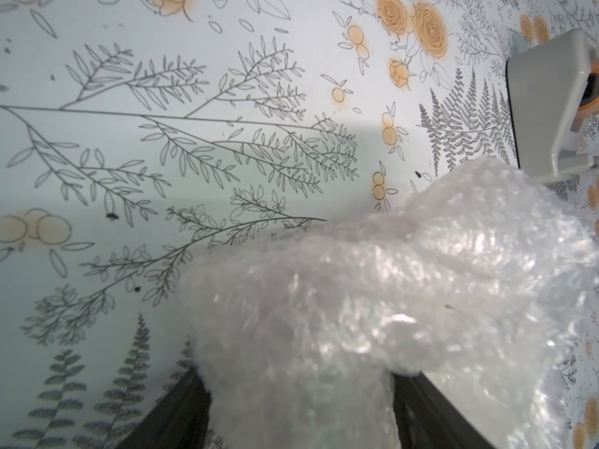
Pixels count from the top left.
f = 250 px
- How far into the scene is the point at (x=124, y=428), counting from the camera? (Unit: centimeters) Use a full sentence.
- The point at (x=124, y=428) lies at roughly 8.9 cm from the camera.
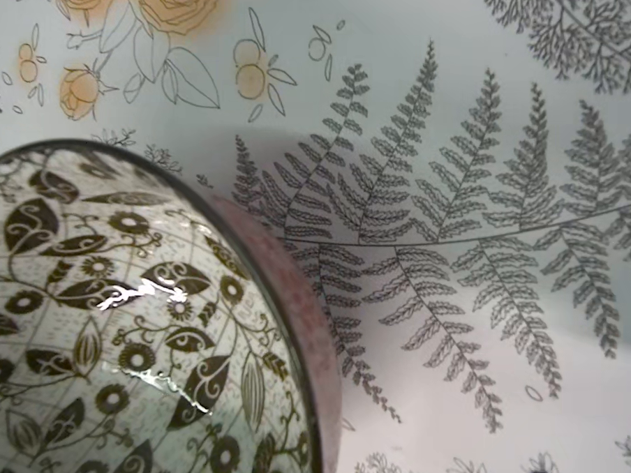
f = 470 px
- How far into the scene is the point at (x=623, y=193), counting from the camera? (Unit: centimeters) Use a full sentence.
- The point at (x=623, y=193) lies at roughly 10.4 cm from the camera.
